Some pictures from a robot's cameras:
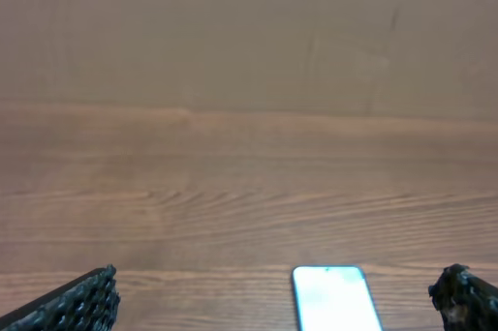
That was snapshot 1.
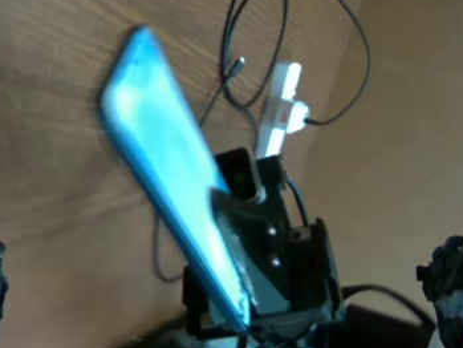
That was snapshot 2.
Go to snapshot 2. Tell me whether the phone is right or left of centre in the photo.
Left.
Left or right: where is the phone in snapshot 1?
Right.
